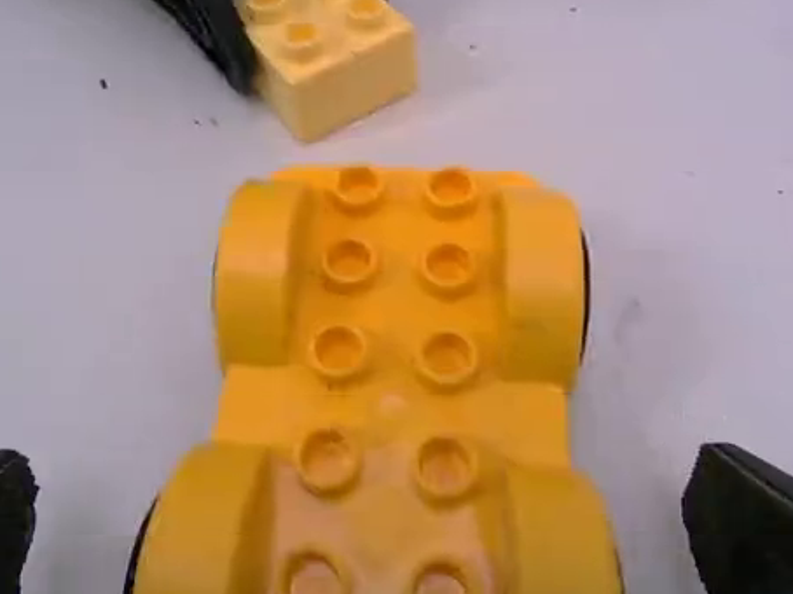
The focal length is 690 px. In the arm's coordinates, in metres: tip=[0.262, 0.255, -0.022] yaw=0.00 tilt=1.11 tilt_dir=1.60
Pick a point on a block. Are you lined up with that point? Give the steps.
Block: at (336, 48)
Spot straight below the gripper: (365, 486)
Offset right in the picture ≈ -0.006 m
Offset up in the picture ≈ 0.095 m
Picture right, in the arm's axes = (cos(yaw), sin(yaw)) = (cos(0.00), sin(0.00)) = (1.000, 0.000)
Picture up, in the arm's axes = (-sin(yaw), cos(yaw)) = (0.000, 1.000)
Move = offset right × picture right + offset up × picture up = -0.006 × (1.000, 0.000) + 0.095 × (0.000, 1.000) = (-0.006, 0.095) m
New position = tip + move = (0.262, 0.255) + (-0.006, 0.095) = (0.256, 0.350) m
Length of the move = √((-0.006)² + 0.095²) = 0.095 m
Lined up (within 0.02 m)? 0.095 ≥ 0.02, so no
